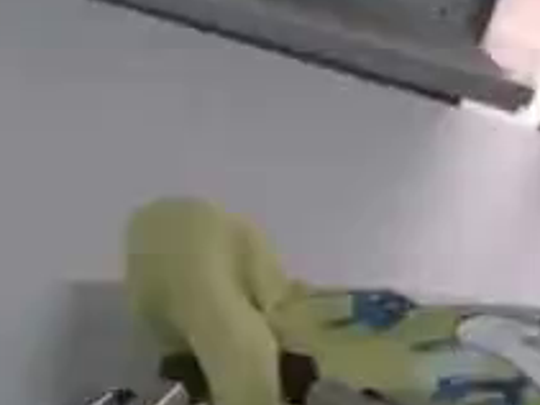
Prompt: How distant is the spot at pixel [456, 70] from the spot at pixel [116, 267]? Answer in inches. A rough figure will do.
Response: 36 inches

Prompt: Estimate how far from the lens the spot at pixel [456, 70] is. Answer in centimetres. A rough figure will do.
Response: 114 centimetres

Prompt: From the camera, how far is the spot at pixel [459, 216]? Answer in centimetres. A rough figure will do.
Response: 44 centimetres

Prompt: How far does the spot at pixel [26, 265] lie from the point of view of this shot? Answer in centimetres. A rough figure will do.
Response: 27 centimetres

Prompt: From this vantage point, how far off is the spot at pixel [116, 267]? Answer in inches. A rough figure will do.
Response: 11 inches

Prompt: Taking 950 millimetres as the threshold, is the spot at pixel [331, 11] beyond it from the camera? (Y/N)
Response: Y

